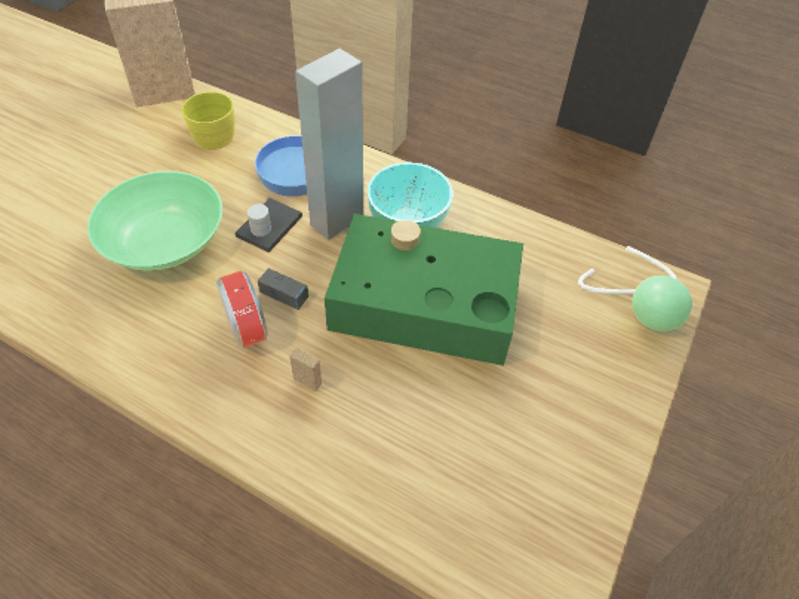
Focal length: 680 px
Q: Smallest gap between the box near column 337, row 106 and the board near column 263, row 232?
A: about 1.9 centimetres
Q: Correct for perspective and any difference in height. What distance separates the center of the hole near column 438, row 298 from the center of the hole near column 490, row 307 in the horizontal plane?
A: about 5.8 centimetres
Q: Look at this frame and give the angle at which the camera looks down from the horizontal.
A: about 53 degrees
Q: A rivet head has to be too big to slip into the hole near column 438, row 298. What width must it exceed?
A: about 3.2 centimetres
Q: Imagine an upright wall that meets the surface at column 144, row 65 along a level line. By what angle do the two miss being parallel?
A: about 0 degrees
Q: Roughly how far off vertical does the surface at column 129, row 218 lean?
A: about 50 degrees
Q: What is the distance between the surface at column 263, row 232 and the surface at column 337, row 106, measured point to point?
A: about 21.8 centimetres
